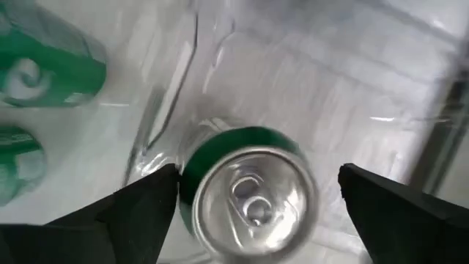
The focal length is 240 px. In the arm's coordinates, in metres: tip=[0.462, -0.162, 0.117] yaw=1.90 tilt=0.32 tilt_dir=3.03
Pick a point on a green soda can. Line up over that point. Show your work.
Green soda can: at (249, 193)
Going straight down, the gripper lands at: (259, 172)
Offset right in the picture ~ -0.004 m
Offset up in the picture ~ -0.011 m
Picture right, in the arm's axes = (cos(yaw), sin(yaw)) = (cos(1.90), sin(1.90)) = (-0.323, 0.946)
Picture up, in the arm's axes = (-sin(yaw), cos(yaw)) = (-0.946, -0.323)
Move = offset right * picture right + offset up * picture up = -0.004 * (-0.323, 0.946) + (-0.011) * (-0.946, -0.323) = (0.012, 0.000) m
Goal = tip + move = (0.462, -0.162) + (0.012, 0.000) = (0.474, -0.162) m
Length of the move = sqrt(0.012**2 + 0.000**2) = 0.012 m
Lined up to begin with (within 0.02 m)? 0.012 < 0.02, so yes
